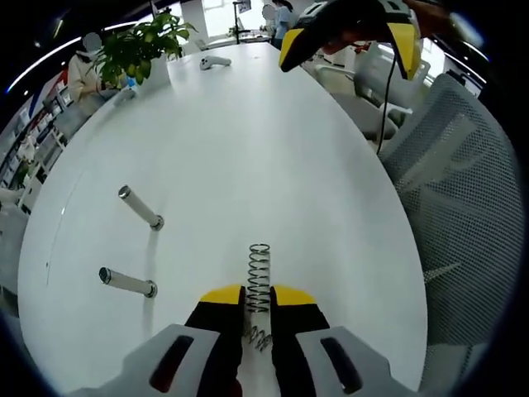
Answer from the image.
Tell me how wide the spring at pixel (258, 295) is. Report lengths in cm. about 1.6 centimeters
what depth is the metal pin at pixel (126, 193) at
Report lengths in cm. about 11.0 centimeters
